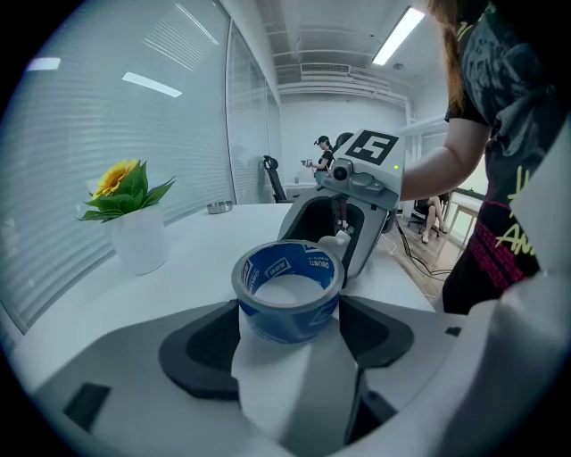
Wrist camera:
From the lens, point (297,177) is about 115.2 inches away.
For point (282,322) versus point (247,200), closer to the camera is point (282,322).
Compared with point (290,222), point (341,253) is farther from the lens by 1.2 inches.
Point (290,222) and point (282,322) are 4.9 inches apart.
